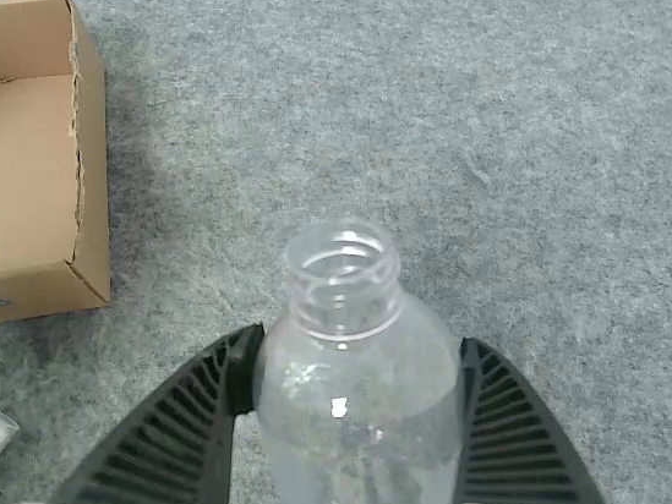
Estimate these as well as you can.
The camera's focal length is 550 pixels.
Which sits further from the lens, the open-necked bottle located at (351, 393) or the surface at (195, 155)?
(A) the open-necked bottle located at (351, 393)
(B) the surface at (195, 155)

(B)

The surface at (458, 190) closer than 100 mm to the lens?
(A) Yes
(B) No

(B)

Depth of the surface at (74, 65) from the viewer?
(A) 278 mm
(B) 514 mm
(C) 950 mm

(A)

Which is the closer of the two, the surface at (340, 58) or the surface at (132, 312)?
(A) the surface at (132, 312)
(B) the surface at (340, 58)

(A)

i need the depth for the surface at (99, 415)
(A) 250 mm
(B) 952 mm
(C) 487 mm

(A)

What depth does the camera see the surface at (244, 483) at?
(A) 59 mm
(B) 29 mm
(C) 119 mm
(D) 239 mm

(D)

